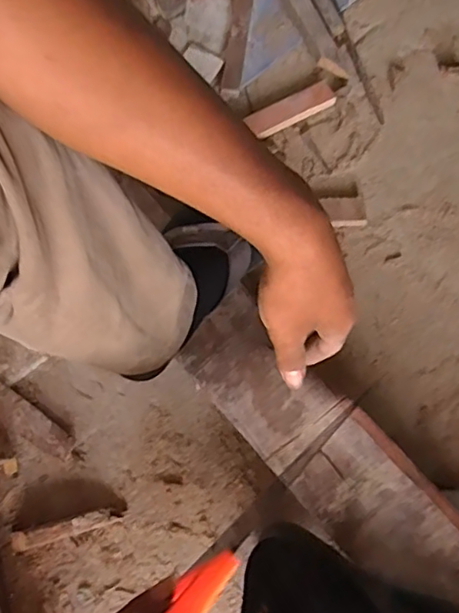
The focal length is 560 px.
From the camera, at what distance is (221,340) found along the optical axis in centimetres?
65.4

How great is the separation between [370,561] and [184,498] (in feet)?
0.741

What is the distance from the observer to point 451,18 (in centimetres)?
90.1

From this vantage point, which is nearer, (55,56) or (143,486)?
(55,56)

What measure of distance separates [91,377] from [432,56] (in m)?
0.687

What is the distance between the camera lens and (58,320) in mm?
358

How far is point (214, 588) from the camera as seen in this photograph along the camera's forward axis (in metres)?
0.392

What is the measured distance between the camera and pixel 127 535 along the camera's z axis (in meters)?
0.685

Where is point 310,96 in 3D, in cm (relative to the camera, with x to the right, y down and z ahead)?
(11.4, -30.3, 83.3)

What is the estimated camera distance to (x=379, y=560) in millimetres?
620

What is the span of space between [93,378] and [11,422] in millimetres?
116

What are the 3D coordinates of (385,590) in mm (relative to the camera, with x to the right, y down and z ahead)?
(153, 282, 568)

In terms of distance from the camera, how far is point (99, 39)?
218mm

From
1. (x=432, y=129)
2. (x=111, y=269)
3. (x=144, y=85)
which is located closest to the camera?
(x=144, y=85)

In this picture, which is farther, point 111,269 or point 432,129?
point 432,129

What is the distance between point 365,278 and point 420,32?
1.320ft

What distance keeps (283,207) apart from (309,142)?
55.7 centimetres

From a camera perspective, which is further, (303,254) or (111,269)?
(111,269)

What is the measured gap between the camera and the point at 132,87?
23.5cm

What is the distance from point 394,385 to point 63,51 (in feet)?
2.103

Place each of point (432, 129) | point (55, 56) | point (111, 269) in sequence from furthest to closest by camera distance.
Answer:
point (432, 129) → point (111, 269) → point (55, 56)

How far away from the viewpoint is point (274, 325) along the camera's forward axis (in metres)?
0.369

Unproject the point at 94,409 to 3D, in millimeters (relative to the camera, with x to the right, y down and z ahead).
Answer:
(-175, 133, 712)
